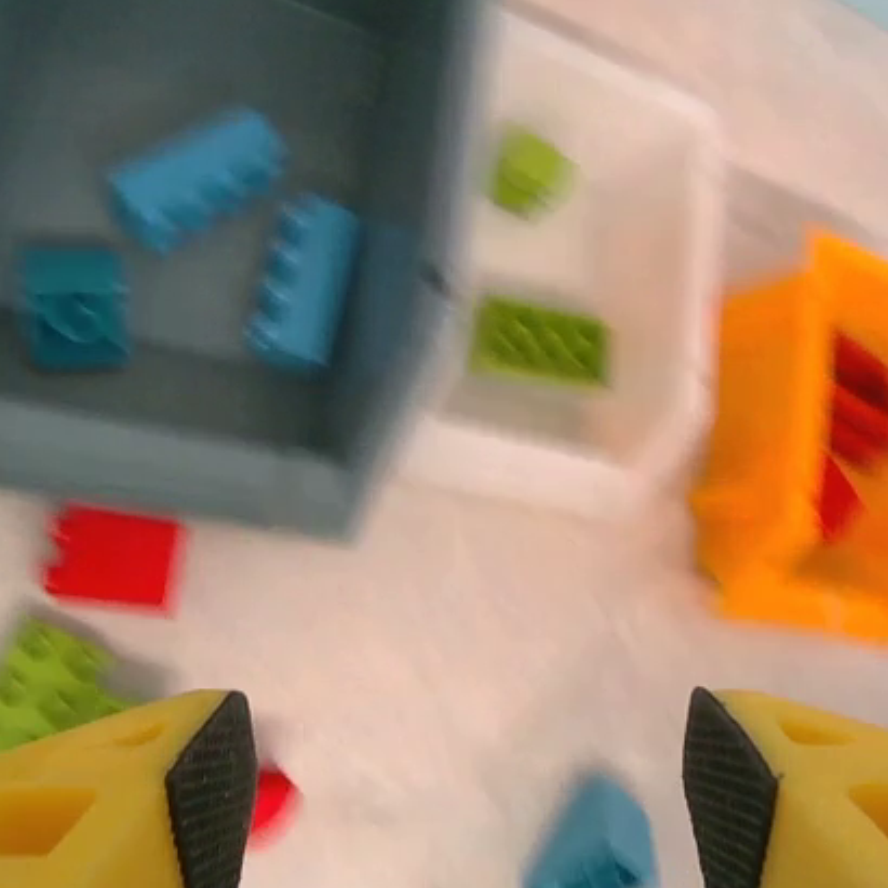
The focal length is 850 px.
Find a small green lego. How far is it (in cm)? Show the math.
Position in the image: (531, 341)
Edges: (537, 377), (547, 309)
Size in pixels = sqrt((547 - 537)**2 + (377 - 309)**2) = 69 px
True size ~ 3.1 cm
Distance = focal length * true size / size in pixels = 850 * 3.1 / 69 = 38.2 cm
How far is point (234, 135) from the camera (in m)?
0.322
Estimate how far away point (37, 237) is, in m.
0.316
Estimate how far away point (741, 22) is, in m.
0.506
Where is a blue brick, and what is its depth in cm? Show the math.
Position in the image: (204, 174)
Edges: (120, 220), (279, 141)
Size in pixels = sqrt((279 - 120)**2 + (220 - 141)**2) = 178 px
True size ~ 6.7 cm
Distance = focal length * true size / size in pixels = 850 * 6.7 / 178 = 32.0 cm
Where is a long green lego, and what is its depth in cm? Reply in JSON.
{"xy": [40, 691], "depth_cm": 28.8}
